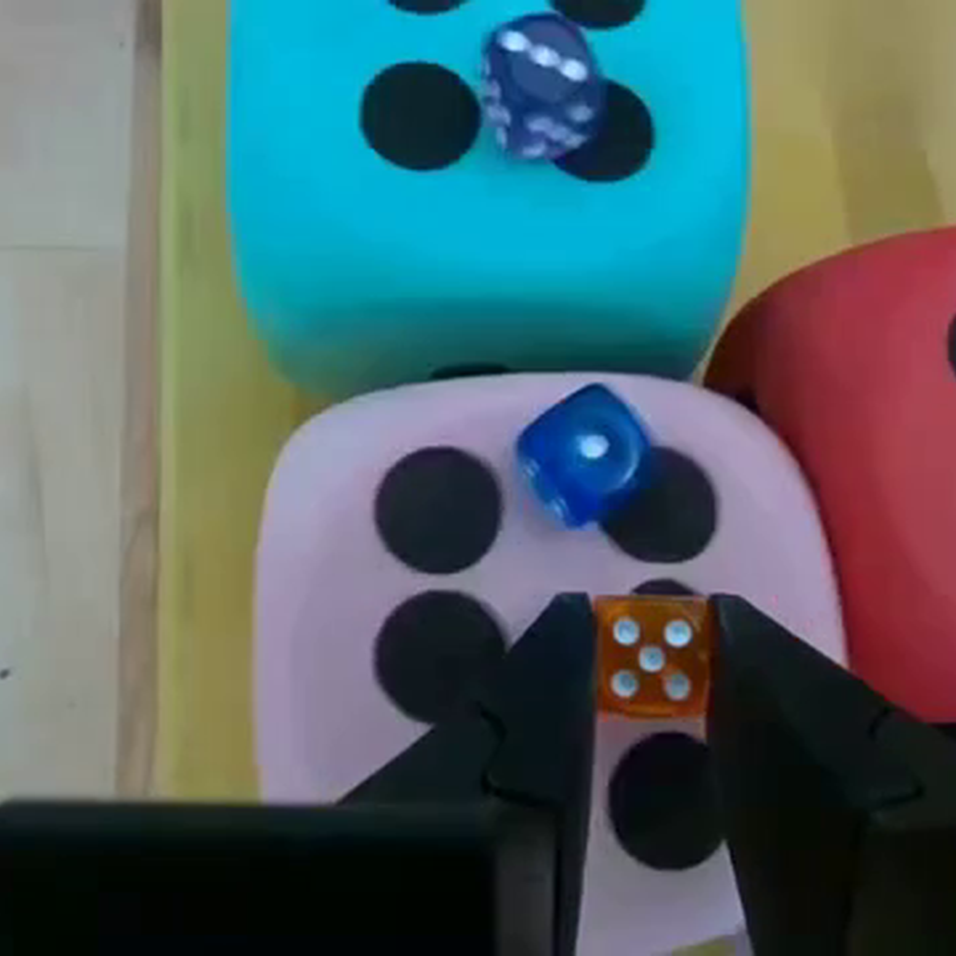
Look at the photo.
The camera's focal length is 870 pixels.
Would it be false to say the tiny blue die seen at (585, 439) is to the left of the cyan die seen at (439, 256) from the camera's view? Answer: Yes.
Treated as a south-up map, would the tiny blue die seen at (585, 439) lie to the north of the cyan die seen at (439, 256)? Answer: Yes.
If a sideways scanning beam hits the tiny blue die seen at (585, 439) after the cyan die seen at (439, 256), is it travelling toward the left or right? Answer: Right.
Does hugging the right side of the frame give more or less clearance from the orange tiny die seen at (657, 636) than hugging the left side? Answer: Less.
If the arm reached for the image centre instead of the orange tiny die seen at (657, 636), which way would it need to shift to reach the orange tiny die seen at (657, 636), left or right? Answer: Right.
